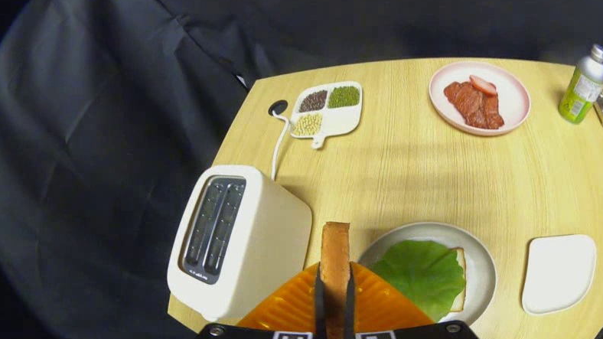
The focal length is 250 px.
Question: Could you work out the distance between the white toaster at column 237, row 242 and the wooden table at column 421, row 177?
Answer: 0.306m

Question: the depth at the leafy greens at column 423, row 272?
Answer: 0.280m

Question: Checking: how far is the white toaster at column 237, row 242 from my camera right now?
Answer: 0.264m

